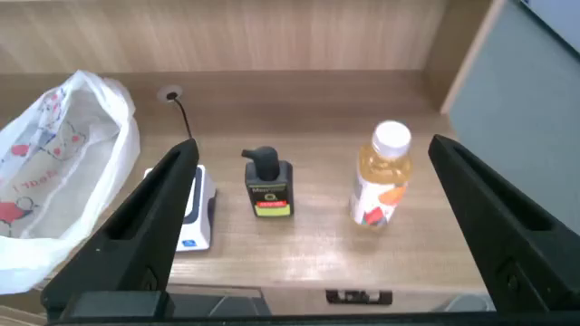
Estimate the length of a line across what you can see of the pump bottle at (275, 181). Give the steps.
True size ≈ 6.5 cm
Opposite edges: (245, 185), (292, 179)
Size in pixels = √((292 - 245)² + (185 - 179)²) = 47 px
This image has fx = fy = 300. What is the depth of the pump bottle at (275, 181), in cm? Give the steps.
Depth = focal length · true size / size in pixels = 300 · 6.5 / 47 = 41.5 cm
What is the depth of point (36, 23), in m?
0.637
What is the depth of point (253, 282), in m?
0.430
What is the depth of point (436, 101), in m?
0.659
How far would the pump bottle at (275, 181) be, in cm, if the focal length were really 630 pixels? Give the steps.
Depth = focal length · true size / size in pixels = 630 · 6.5 / 47 = 87.1 cm
